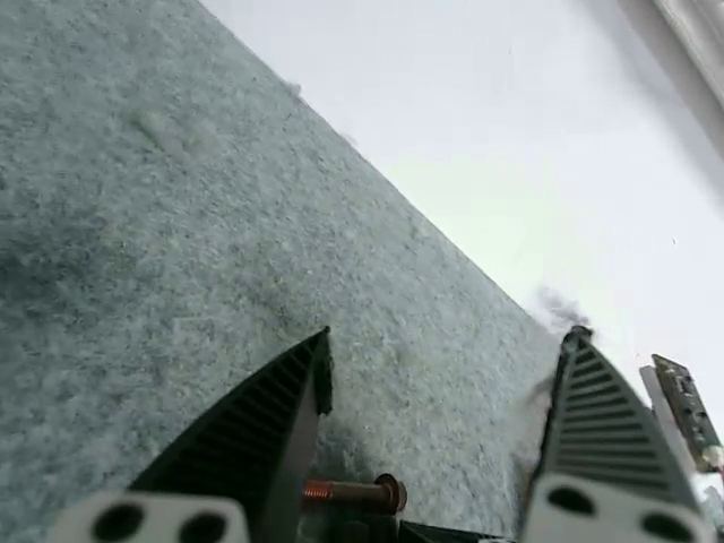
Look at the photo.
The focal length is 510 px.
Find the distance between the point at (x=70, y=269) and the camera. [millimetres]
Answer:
Approximately 207 mm
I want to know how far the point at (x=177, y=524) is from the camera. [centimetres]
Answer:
Approximately 7.0 cm
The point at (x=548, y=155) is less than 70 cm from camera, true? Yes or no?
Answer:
Yes
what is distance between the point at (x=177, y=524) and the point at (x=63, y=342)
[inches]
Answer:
Approximately 5.8 in
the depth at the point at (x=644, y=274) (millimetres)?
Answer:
Approximately 517 mm
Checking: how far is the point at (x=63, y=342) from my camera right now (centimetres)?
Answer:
Approximately 18.9 cm
